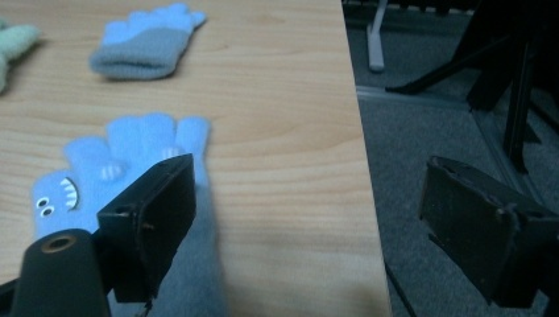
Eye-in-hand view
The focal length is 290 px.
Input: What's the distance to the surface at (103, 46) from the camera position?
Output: 22.0 cm
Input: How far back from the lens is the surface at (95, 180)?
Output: 13.6 cm
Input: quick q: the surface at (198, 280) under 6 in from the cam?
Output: Yes
